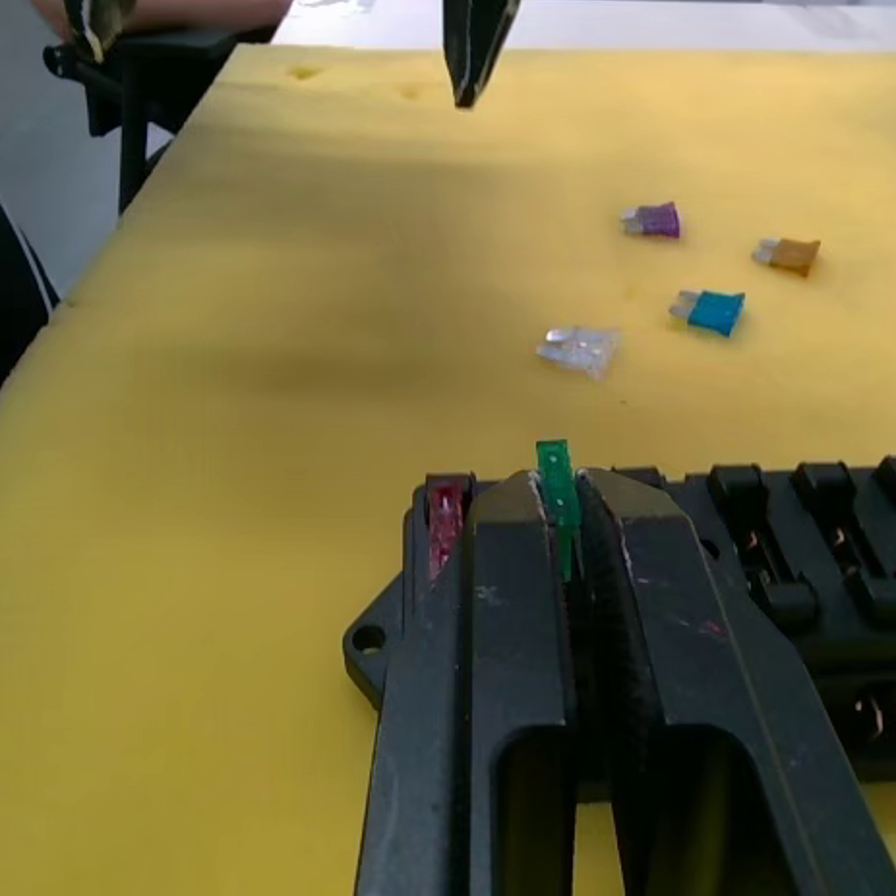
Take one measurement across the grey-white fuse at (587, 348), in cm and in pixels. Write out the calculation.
Physical span ~ 2.0 cm
Edges: (544, 336), (612, 356)
Apparent span = sqrt((612 - 544)**2 + (356 - 336)**2) = 71 px
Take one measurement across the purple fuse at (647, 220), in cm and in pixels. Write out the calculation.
Physical span ~ 1.9 cm
Edges: (622, 220), (678, 220)
Apparent span = 678 - 622 = 56 px
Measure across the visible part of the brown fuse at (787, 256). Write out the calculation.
Physical span ~ 1.9 cm
Edges: (755, 254), (815, 258)
Apparent span = sqrt((815 - 755)**2 + (258 - 254)**2) = 60 px
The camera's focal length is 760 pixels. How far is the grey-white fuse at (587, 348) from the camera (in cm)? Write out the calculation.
Depth = focal length * physical span / apparent span = 760 * 2.0 / 71 = 21.4 cm
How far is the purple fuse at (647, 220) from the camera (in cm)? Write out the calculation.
Depth = focal length * physical span / apparent span = 760 * 1.9 / 56 = 25.8 cm
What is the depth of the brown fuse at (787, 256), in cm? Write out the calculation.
Depth = focal length * physical span / apparent span = 760 * 1.9 / 60 = 24.1 cm
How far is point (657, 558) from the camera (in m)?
0.073
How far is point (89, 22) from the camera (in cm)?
13.1
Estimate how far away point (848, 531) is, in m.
0.129
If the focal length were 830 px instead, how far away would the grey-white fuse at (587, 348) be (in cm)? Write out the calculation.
Depth = focal length * physical span / apparent span = 830 * 2.0 / 71 = 23.4 cm
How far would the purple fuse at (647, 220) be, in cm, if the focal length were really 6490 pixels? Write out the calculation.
Depth = focal length * physical span / apparent span = 6490 * 1.9 / 56 = 220.2 cm
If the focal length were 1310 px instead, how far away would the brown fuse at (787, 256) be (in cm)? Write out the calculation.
Depth = focal length * physical span / apparent span = 1310 * 1.9 / 60 = 41.5 cm
